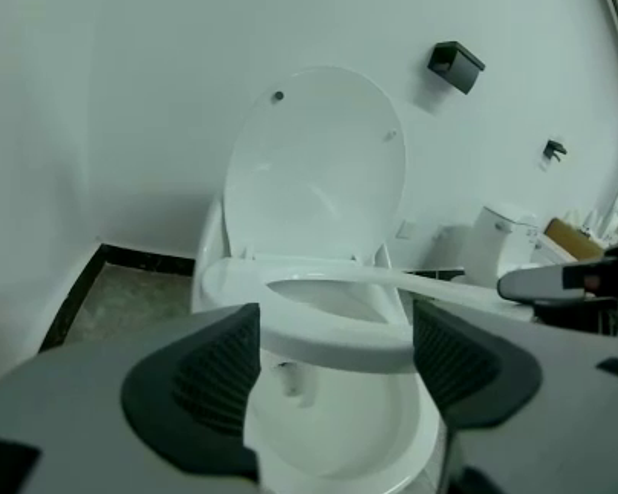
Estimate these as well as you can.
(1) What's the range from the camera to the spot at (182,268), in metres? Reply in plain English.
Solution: Looking through the camera, the spot at (182,268) is about 0.873 metres away.
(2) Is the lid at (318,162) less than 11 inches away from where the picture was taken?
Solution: no
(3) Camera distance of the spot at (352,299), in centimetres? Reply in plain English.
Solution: From the lens, the spot at (352,299) is about 46.7 centimetres away.
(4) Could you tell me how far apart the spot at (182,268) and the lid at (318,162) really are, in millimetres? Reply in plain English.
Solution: distance from the spot at (182,268) to the lid at (318,162) is roughly 726 millimetres
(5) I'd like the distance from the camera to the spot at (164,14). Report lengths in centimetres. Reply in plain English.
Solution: Measured from the camera, the spot at (164,14) is 37.4 centimetres away.
